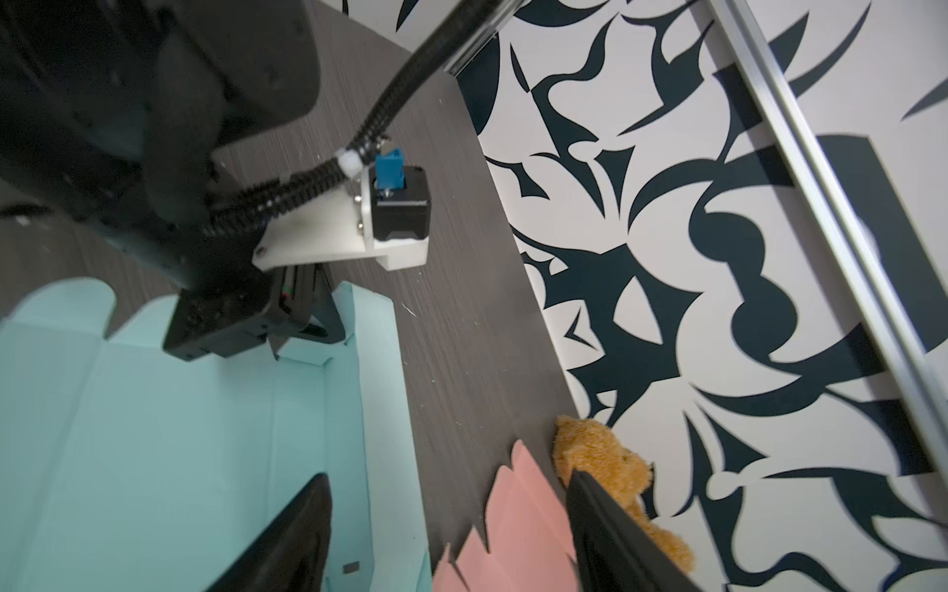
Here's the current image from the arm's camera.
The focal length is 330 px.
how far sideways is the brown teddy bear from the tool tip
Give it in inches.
Estimate: 7.3 inches right.

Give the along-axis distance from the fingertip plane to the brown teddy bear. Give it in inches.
I'd say 9.8 inches.

